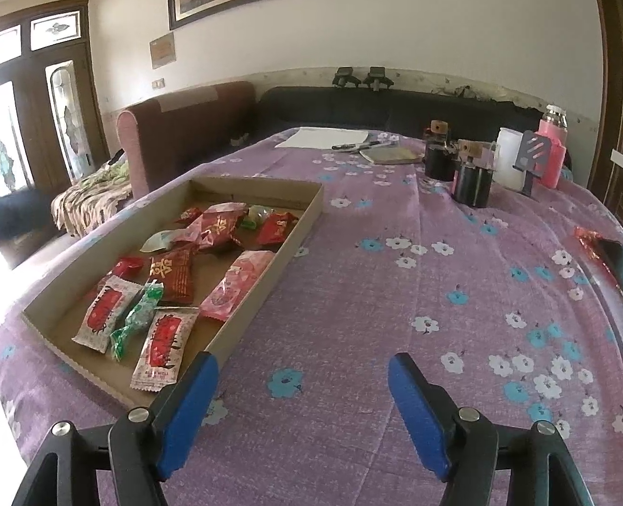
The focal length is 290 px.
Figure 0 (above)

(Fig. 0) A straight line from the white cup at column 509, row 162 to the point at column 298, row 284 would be 44.3 cm long.
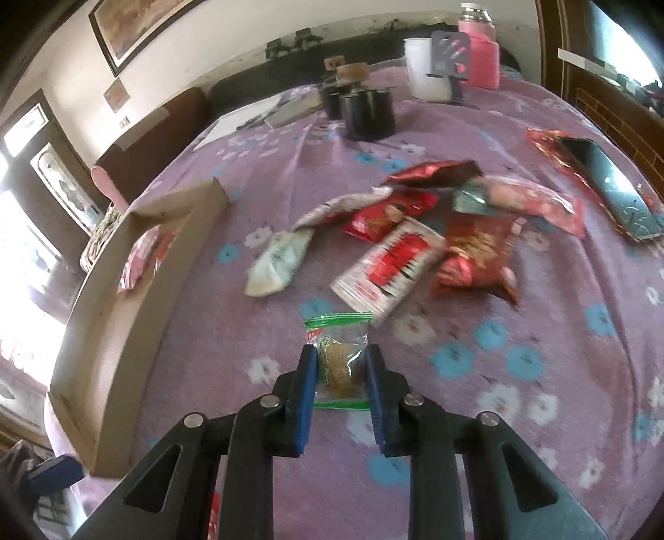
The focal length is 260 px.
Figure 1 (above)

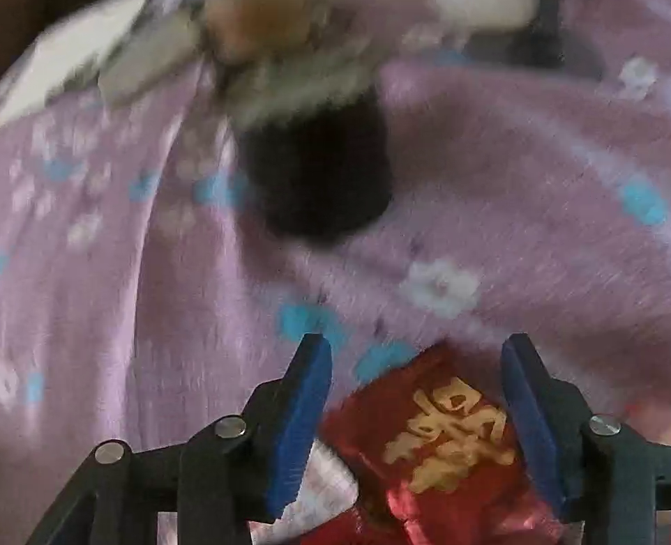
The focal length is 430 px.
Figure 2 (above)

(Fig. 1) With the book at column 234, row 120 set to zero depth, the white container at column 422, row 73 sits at -22.1 cm.
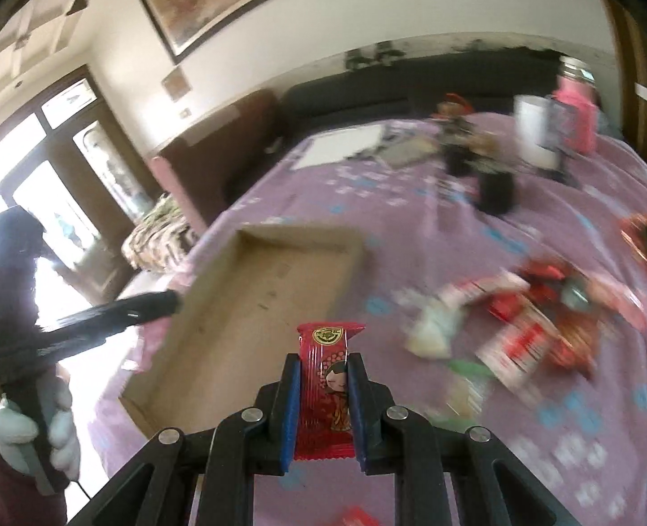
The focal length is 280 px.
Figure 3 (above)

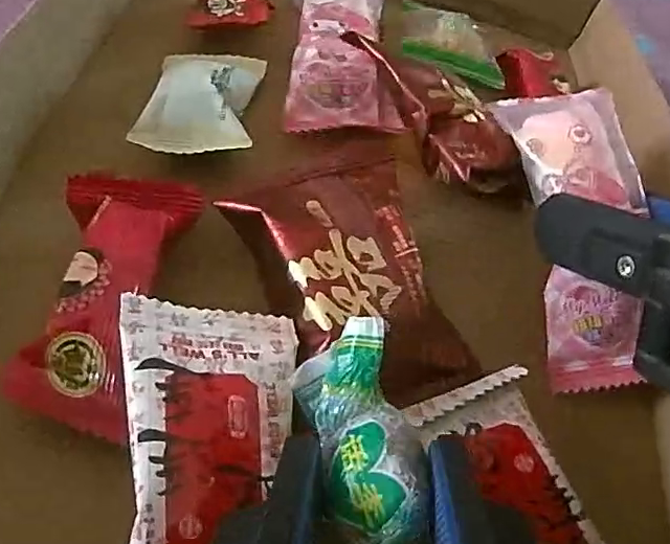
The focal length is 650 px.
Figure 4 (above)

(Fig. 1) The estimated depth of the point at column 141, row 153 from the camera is 94.1 cm.
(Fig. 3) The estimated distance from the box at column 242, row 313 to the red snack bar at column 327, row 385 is 23.9 cm.
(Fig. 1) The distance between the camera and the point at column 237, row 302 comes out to 17.3 cm.
